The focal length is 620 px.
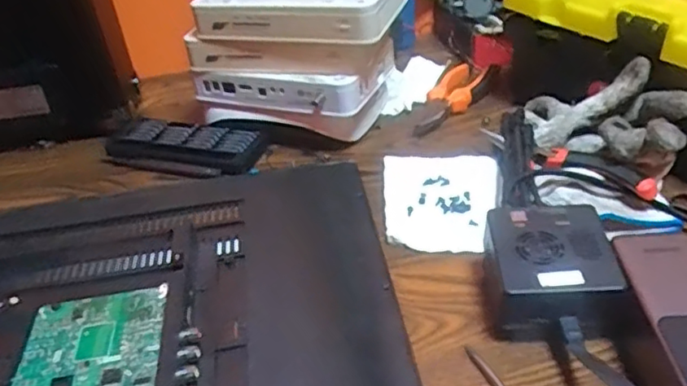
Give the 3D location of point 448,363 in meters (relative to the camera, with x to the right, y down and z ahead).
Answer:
(0.066, 0.107, 0.390)

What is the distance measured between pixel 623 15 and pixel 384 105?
232 mm

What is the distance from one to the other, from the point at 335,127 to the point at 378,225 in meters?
0.12

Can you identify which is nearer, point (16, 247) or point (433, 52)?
point (16, 247)

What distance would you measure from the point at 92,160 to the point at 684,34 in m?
0.54

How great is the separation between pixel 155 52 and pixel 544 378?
64.8cm

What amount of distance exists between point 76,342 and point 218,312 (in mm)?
85

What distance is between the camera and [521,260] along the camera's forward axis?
38.8cm

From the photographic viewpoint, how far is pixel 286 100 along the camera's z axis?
0.56 metres

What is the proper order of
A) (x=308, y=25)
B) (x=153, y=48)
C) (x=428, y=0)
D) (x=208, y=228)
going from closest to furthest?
(x=208, y=228) → (x=308, y=25) → (x=428, y=0) → (x=153, y=48)

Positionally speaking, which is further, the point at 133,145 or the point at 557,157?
the point at 133,145

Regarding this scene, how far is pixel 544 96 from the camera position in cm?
56.7

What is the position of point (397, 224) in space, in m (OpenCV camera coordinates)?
(0.043, 0.025, 0.492)

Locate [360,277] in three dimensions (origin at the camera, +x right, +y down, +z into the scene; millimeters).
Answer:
(12, 58, 431)

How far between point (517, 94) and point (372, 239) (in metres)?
0.23

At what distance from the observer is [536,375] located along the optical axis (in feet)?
1.24

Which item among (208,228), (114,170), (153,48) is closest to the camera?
(208,228)

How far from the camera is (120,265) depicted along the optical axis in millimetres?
442

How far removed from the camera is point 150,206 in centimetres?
48.7

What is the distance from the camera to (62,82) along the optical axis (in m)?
0.71

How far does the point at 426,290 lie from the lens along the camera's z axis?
0.44 metres

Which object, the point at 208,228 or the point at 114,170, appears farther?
the point at 114,170

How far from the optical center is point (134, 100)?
2.289 feet
